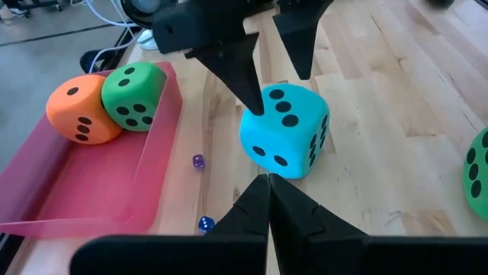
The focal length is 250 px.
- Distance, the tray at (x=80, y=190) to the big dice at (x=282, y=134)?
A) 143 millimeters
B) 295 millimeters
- B
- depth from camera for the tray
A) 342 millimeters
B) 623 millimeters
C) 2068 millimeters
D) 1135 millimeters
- A
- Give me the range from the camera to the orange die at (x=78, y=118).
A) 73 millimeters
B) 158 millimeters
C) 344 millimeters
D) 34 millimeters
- C
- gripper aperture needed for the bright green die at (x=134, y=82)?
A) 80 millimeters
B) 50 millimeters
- A
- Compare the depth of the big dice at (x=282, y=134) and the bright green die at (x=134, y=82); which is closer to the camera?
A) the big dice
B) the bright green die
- A
